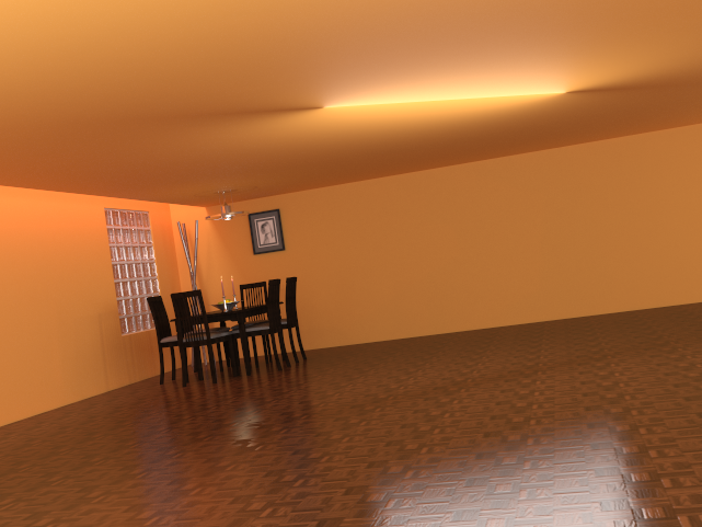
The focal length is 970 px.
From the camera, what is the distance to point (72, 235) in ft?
27.9

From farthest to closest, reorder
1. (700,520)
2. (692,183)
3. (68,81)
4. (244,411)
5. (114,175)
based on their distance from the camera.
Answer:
(692,183) > (114,175) > (244,411) > (68,81) > (700,520)

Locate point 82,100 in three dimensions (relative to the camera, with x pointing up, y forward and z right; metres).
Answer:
(0.75, 4.38, -1.23)

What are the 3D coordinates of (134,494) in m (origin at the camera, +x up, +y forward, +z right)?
(-0.92, 3.82, -0.86)

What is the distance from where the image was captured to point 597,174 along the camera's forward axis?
32.5ft

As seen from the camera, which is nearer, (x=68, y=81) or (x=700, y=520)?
(x=700, y=520)

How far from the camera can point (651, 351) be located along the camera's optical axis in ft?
20.7

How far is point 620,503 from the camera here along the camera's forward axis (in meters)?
2.82

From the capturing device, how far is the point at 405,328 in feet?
33.8

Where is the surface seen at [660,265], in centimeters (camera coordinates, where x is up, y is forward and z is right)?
(-2, 979, 302)

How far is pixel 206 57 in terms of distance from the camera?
3.96 meters

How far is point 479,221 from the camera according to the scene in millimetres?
10134

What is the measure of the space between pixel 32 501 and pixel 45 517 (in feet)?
1.31

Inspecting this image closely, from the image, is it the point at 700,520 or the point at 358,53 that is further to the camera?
the point at 358,53

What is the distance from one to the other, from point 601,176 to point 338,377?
4060 millimetres

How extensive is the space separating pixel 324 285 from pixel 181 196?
2.03 m

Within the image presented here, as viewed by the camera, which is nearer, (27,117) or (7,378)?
(27,117)

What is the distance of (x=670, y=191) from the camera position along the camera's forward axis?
384 inches

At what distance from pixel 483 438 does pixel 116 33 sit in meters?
2.17

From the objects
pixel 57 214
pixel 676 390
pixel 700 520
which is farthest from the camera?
pixel 57 214

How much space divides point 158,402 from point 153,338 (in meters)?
2.79

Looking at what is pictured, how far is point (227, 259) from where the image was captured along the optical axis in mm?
10693

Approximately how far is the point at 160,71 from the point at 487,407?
7.49ft
